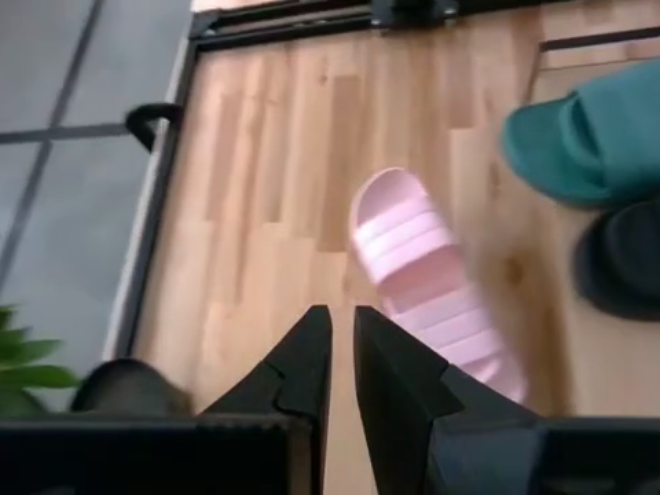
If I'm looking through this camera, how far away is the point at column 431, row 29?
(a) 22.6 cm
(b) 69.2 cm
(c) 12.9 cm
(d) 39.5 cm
(b) 69.2 cm
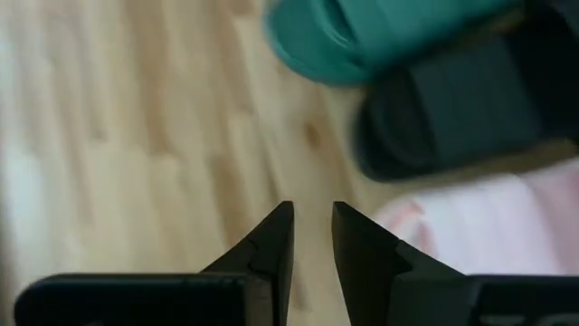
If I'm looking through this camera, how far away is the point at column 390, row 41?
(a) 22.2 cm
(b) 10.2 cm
(a) 22.2 cm
